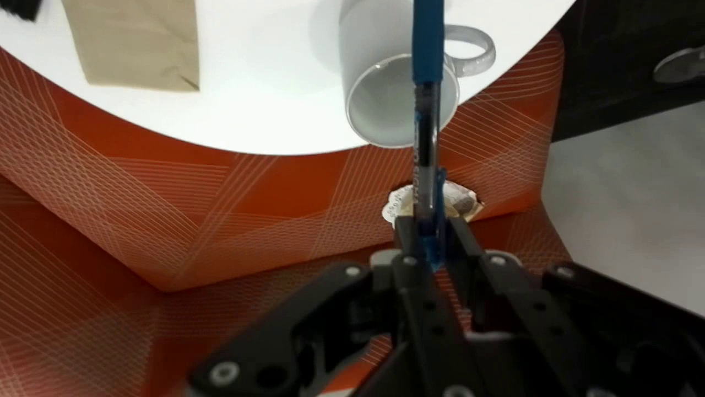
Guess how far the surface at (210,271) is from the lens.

117 cm

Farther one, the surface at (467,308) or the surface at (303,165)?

the surface at (303,165)

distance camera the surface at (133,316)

112 cm

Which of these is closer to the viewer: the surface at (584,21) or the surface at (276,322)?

the surface at (276,322)

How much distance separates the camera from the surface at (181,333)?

115 cm

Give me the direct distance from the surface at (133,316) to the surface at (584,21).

151 cm

